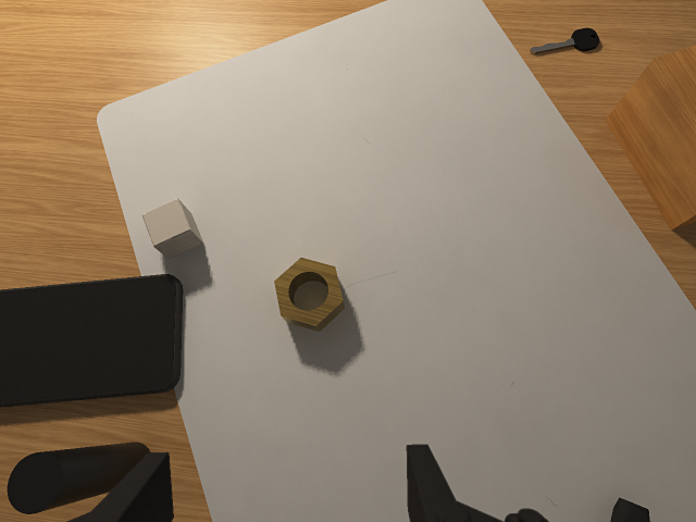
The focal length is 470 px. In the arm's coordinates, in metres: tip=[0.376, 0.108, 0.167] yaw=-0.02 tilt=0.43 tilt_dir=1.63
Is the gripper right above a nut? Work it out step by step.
Nut: pixel (298, 278)
Going straight down, the gripper lands at: (332, 447)
Gap right in the image ~ -0.019 m
Gap up in the image ~ 0.100 m
Image right, in the arm's axes = (cos(yaw), sin(yaw)) = (cos(-0.02), sin(-0.02)) = (1.000, -0.020)
Image up, in the arm's axes = (-sin(yaw), cos(yaw)) = (0.020, 1.000)
Move = gap right * image right + gap up * image up = -0.019 * (1.000, -0.020) + 0.100 * (0.020, 1.000) = (-0.017, 0.100) m
Goal = tip + move = (0.376, 0.108) + (-0.017, 0.100) = (0.359, 0.208) m
Length of the move = sqrt((-0.017)**2 + 0.100**2) = 0.101 m
Lined up (within 0.02 m)? 0.101 >= 0.02, so no
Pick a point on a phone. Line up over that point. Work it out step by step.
Phone: pixel (90, 339)
Going straight down, the gripper lands at: (332, 447)
Gap right in the image ~ -0.150 m
Gap up in the image ~ 0.068 m
Image right, in the arm's axes = (cos(yaw), sin(yaw)) = (cos(-0.02), sin(-0.02)) = (1.000, -0.020)
Image up, in the arm's axes = (-sin(yaw), cos(yaw)) = (0.020, 1.000)
Move = gap right * image right + gap up * image up = -0.150 * (1.000, -0.020) + 0.068 * (0.020, 1.000) = (-0.149, 0.071) m
Goal = tip + move = (0.376, 0.108) + (-0.149, 0.071) = (0.227, 0.179) m
Length of the move = sqrt((-0.149)**2 + 0.071**2) = 0.165 m
Already lined up (within 0.02 m)? 0.165 >= 0.02, so no
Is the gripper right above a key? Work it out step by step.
Key: pixel (575, 40)
Going straight down, the gripper lands at: (332, 447)
Gap right in the image ~ 0.190 m
Gap up in the image ~ 0.282 m
Image right, in the arm's axes = (cos(yaw), sin(yaw)) = (cos(-0.02), sin(-0.02)) = (1.000, -0.020)
Image up, in the arm's axes = (-sin(yaw), cos(yaw)) = (0.020, 1.000)
Move = gap right * image right + gap up * image up = 0.190 * (1.000, -0.020) + 0.282 * (0.020, 1.000) = (0.196, 0.278) m
Goal = tip + move = (0.376, 0.108) + (0.196, 0.278) = (0.572, 0.386) m
Length of the move = sqrt(0.196**2 + 0.278**2) = 0.340 m
Lined up (within 0.02 m)? 0.340 >= 0.02, so no
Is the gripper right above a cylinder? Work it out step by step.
Cylinder: pixel (70, 475)
Going straight down, the gripper lands at: (332, 447)
Gap right in the image ~ -0.108 m
Gap up in the image ~ -0.003 m
Image right, in the arm's axes = (cos(yaw), sin(yaw)) = (cos(-0.02), sin(-0.02)) = (1.000, -0.020)
Image up, in the arm's axes = (-sin(yaw), cos(yaw)) = (0.020, 1.000)
Move = gap right * image right + gap up * image up = -0.108 * (1.000, -0.020) + (-0.003) * (0.020, 1.000) = (-0.108, -0.001) m
Goal = tip + move = (0.376, 0.108) + (-0.108, -0.001) = (0.268, 0.107) m
Length of the move = sqrt((-0.108)**2 + (-0.001)**2) = 0.108 m
Lined up (within 0.02 m)? 0.108 >= 0.02, so no
